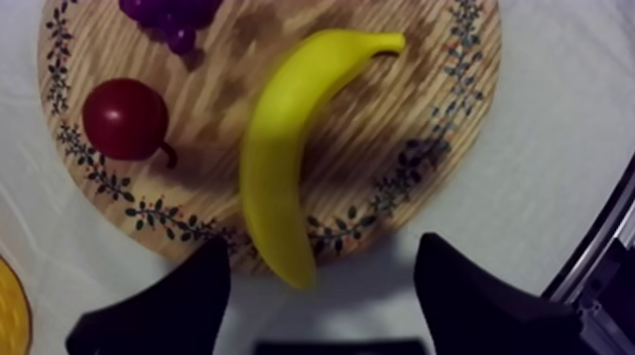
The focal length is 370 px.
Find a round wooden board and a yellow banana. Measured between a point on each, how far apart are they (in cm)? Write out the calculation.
Round wooden board: at (417, 113), depth: about 21.5 cm
Yellow banana: at (273, 160), depth: about 18.4 cm
Gap in the image plane: about 8.9 cm
Depth gap = 21.5 - 18.4 = 3.1 cm
Total distance = sqrt(gap in the image plane^2 + depth gap^2) = sqrt(8.9^2 + 3.1^2) = 9.4 cm
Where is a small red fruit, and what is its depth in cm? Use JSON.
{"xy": [124, 118], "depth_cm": 18.3}
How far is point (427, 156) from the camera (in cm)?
21.6
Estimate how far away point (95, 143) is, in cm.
18.8
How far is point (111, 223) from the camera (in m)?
0.240
